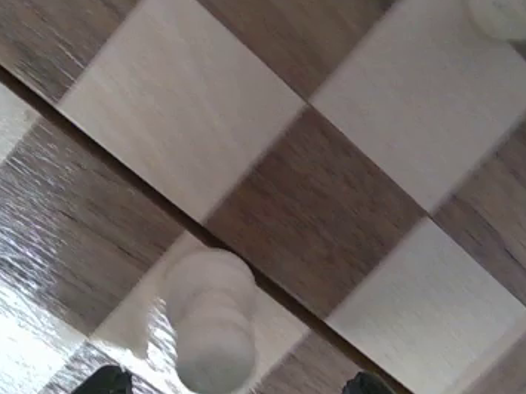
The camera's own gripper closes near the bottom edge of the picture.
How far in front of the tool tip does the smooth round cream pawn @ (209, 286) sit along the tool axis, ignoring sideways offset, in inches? 0.4
